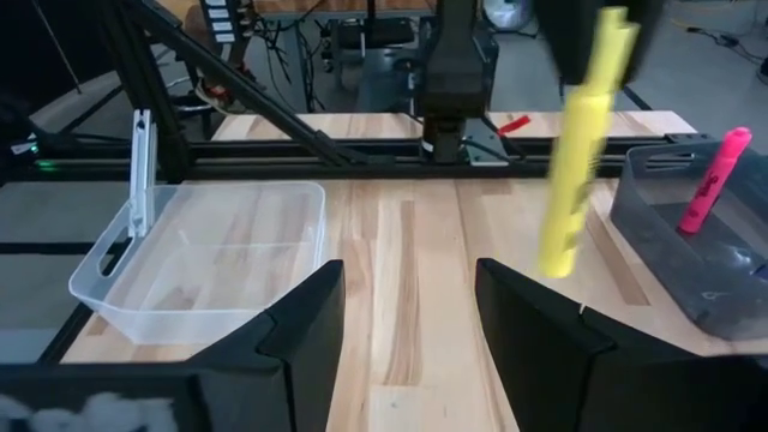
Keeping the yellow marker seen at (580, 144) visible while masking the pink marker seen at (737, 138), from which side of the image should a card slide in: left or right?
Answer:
right
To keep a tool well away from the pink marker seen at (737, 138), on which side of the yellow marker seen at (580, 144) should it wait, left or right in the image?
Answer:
left
